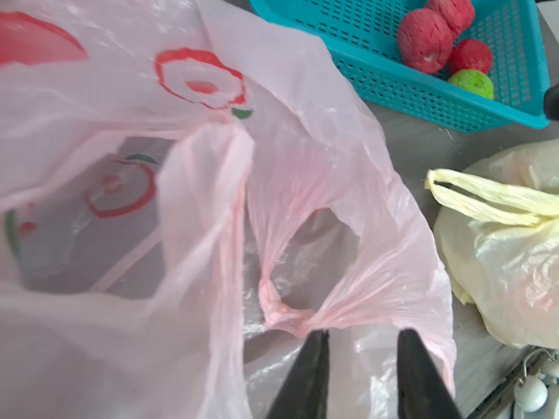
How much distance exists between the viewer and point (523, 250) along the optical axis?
260 millimetres

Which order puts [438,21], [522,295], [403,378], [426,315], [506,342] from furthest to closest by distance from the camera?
[438,21], [506,342], [522,295], [426,315], [403,378]

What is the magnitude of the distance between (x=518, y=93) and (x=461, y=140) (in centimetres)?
9.1

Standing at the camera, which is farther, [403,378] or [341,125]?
[341,125]

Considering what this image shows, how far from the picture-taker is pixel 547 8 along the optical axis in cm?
56.2

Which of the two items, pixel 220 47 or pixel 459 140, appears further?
pixel 459 140

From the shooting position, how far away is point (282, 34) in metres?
0.200

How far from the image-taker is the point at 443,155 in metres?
0.394

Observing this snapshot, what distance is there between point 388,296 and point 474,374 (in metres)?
0.224

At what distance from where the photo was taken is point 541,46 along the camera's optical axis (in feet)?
1.120

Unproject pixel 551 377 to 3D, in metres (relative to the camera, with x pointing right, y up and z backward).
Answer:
(0.289, -0.171, -0.312)

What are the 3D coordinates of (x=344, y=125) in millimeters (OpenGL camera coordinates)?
(41, 49, -195)

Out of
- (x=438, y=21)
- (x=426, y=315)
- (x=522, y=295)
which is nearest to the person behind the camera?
(x=426, y=315)

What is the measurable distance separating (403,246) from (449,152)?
0.276 meters

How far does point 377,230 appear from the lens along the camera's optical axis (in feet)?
0.656

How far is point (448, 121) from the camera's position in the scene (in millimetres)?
386

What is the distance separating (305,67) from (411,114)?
24.9 centimetres

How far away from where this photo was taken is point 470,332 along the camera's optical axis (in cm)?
33.9

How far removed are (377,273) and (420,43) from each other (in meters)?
0.312

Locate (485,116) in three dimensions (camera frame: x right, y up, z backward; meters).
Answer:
(0.246, 0.102, -0.338)

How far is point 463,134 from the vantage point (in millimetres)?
409

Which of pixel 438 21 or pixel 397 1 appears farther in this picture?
pixel 397 1

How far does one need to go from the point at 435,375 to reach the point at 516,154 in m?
0.352
